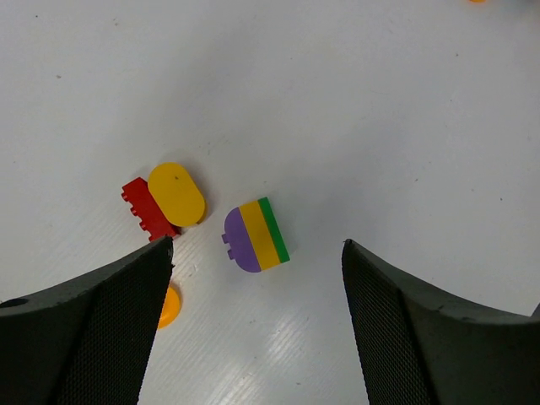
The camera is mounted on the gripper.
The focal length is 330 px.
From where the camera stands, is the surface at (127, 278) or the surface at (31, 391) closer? The surface at (31, 391) is nearer.
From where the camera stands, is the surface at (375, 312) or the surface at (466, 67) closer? The surface at (375, 312) is nearer.
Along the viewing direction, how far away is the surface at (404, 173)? Depth: 0.365m.
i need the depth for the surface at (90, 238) Its depth is about 0.320m.
